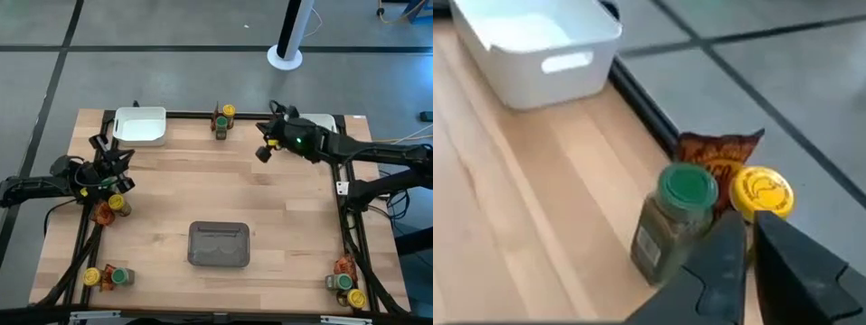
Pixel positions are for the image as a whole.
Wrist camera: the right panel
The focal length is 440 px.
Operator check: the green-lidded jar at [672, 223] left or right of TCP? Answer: left
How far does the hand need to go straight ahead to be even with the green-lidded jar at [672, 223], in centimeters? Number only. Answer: 19
